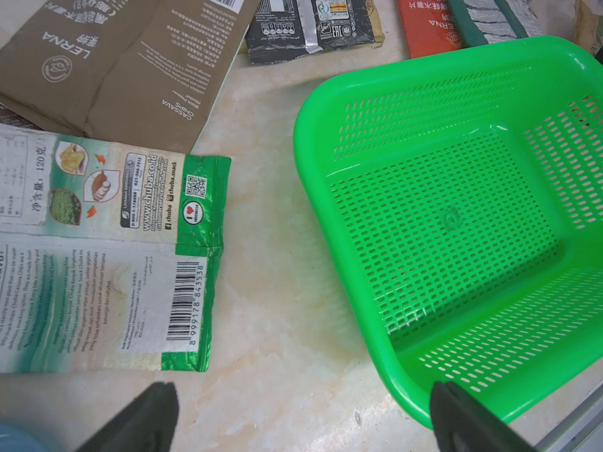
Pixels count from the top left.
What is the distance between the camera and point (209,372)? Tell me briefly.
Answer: Somewhere near 23.2 cm.
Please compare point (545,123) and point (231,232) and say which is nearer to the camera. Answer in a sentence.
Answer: I'd say point (231,232).
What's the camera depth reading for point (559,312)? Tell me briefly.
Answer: Close to 26.3 cm.
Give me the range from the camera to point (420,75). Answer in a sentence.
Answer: That's 24.5 cm.
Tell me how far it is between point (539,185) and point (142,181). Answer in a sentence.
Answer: My estimate is 46.0 cm.
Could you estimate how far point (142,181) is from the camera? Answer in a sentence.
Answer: Point (142,181) sits about 23.3 cm away.
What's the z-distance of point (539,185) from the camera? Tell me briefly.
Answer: Maybe 36.5 cm.
